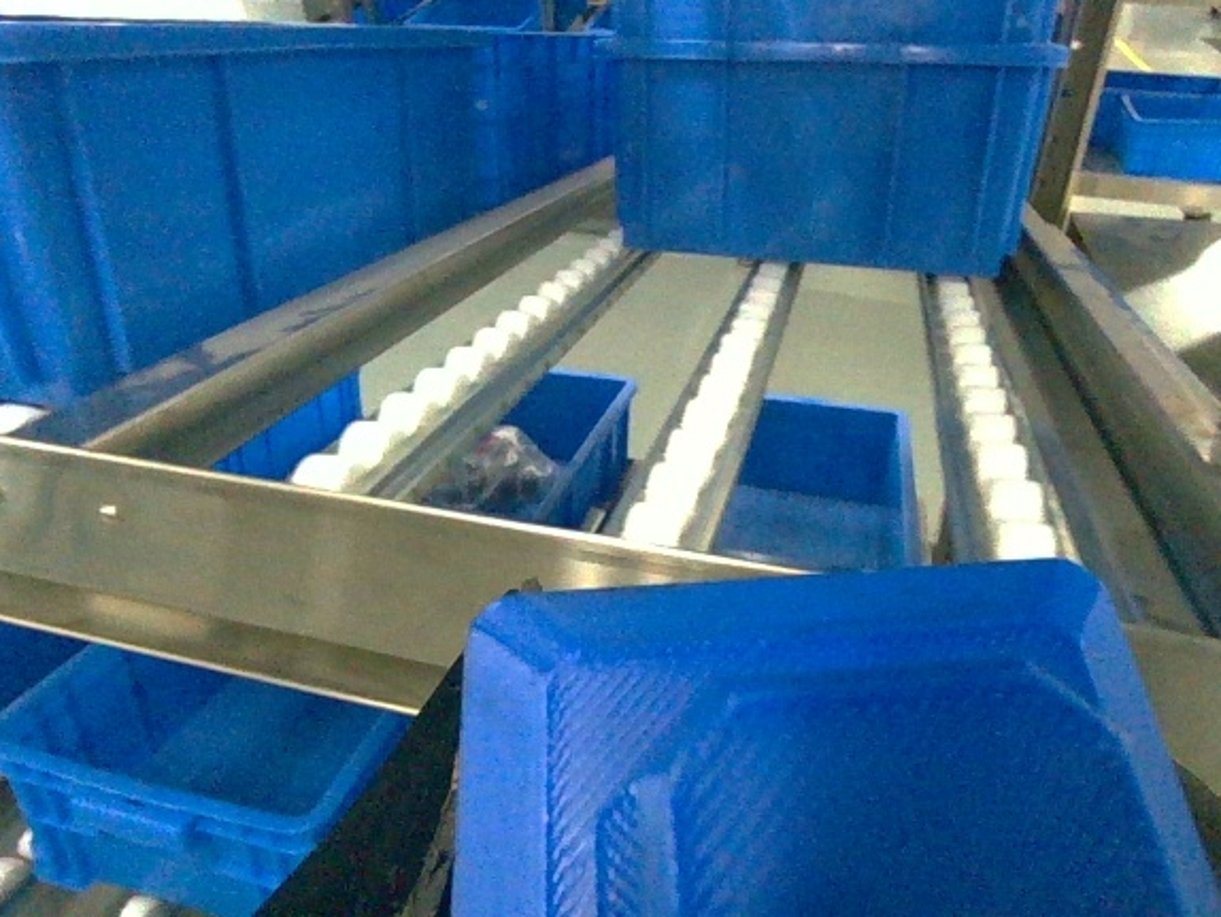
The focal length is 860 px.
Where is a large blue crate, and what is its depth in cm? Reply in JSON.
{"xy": [909, 741], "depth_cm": 6.1}
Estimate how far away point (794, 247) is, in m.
0.716
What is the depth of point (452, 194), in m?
0.754
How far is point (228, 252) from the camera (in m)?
0.483
